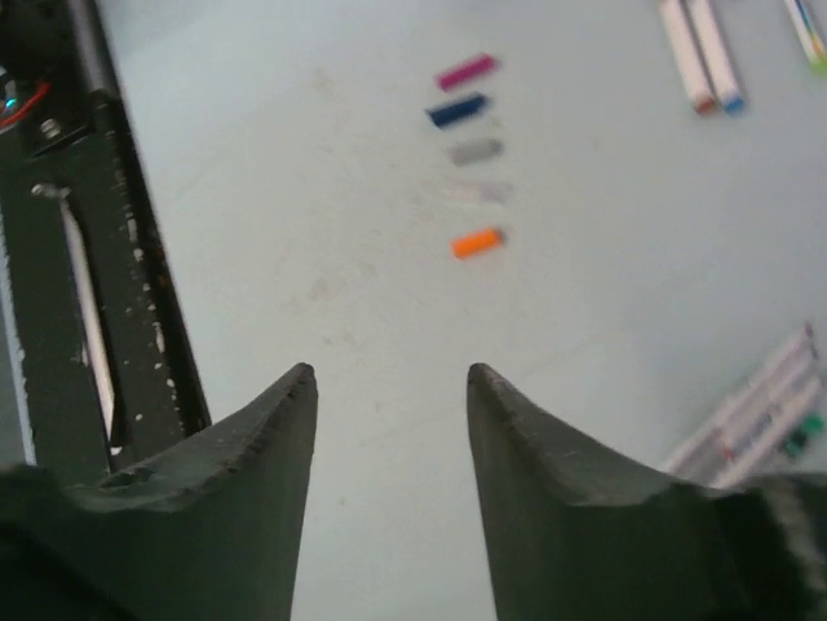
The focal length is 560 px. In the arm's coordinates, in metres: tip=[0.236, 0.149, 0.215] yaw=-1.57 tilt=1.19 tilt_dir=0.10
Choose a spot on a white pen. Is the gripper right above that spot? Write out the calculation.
White pen: pixel (728, 91)
Spot straight below the gripper: (473, 435)
Error right in the picture ~ 0.177 m
Error up in the picture ~ 0.212 m
Picture right, in the arm's axes = (cos(yaw), sin(yaw)) = (cos(-1.57), sin(-1.57)) = (0.001, -1.000)
Picture up, in the arm's axes = (-sin(yaw), cos(yaw)) = (1.000, 0.001)
Move = error right * picture right + error up * picture up = 0.177 * (0.001, -1.000) + 0.212 * (1.000, 0.001) = (0.212, -0.177) m
Goal = tip + move = (0.236, 0.149) + (0.212, -0.177) = (0.448, -0.028) m
Length of the move = sqrt(0.212**2 + (-0.177)**2) = 0.276 m
Lined up (within 0.02 m)? 0.276 >= 0.02, so no
